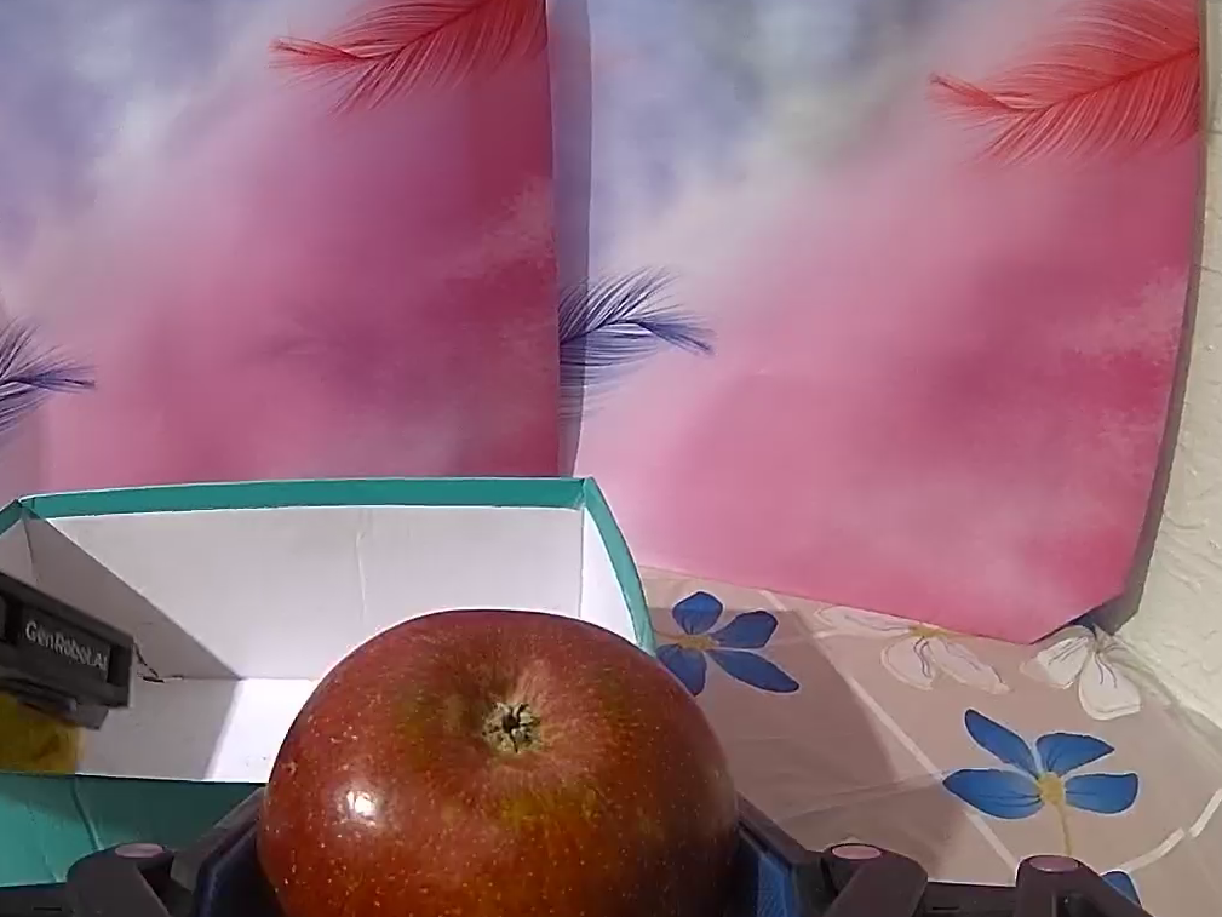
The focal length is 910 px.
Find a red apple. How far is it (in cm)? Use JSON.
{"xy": [495, 827], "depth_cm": 9.4}
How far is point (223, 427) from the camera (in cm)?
48.0
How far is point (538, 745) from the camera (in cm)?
10.0
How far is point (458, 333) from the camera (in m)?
0.489
